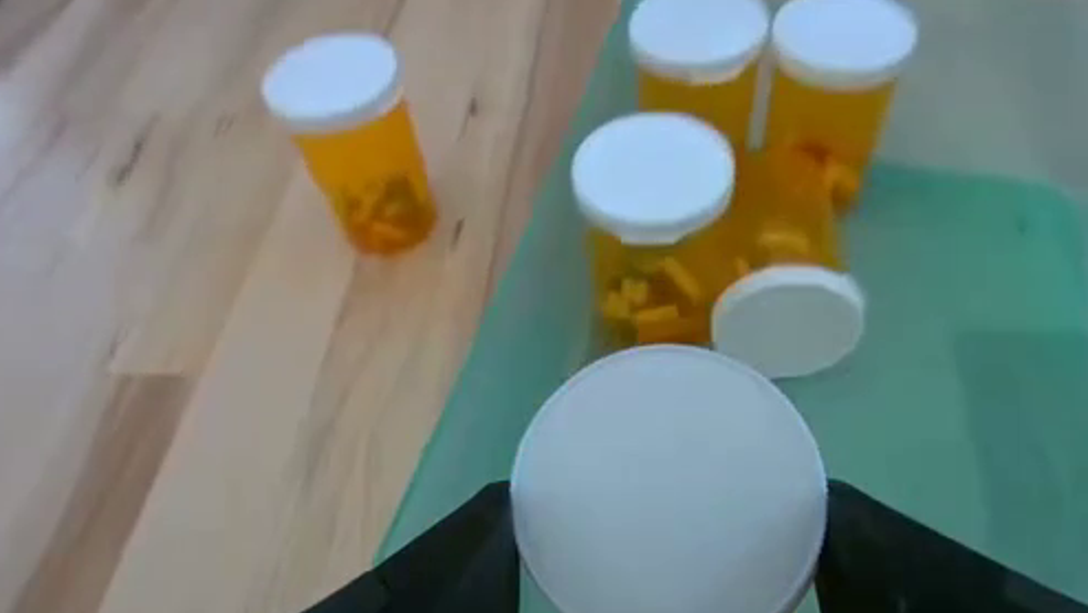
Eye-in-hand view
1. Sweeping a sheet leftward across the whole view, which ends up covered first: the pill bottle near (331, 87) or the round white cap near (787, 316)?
the round white cap
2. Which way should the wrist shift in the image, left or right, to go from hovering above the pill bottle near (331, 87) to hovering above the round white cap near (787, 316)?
right
